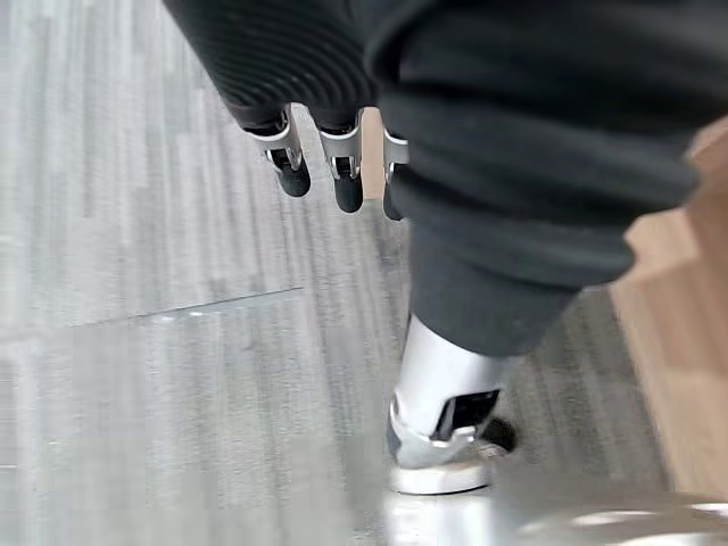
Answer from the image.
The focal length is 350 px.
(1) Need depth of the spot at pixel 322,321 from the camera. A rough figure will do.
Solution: about 63 cm
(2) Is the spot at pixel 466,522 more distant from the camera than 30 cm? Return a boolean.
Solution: false
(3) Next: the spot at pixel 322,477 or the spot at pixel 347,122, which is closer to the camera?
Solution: the spot at pixel 347,122
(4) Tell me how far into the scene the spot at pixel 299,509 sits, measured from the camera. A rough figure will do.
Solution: about 57 cm
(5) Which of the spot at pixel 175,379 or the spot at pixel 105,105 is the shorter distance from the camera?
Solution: the spot at pixel 175,379
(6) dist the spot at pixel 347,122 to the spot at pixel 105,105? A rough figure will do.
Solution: about 90 cm
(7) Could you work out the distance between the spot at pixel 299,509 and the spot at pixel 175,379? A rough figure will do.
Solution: about 30 cm
